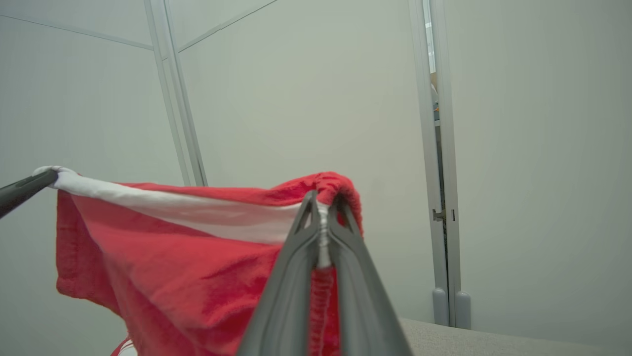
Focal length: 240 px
- Does the spot at column 253, row 244 appear deeper in the image than the spot at column 70, row 46? Reply YES or NO.
- NO.
- Next: the spot at column 278, row 46 or the spot at column 394, row 74, which is closer to the camera?
- The spot at column 394, row 74.
- Could you check which is nearer to the camera, the spot at column 321, row 98 or the spot at column 180, row 214?
- The spot at column 180, row 214.
- Please give distance of the spot at column 394, row 74 from the spot at column 440, row 200. (Unit: millimeters) A rough figure will do.
- 394 mm.
- Does the spot at column 440, row 200 lie beyond 300 mm of the camera? Reply YES or NO.
- YES.
- How far apart, point to point, are the spot at column 180, row 214 and the spot at column 278, row 46 in millimeters? A rough figure will do.
- 870 mm.
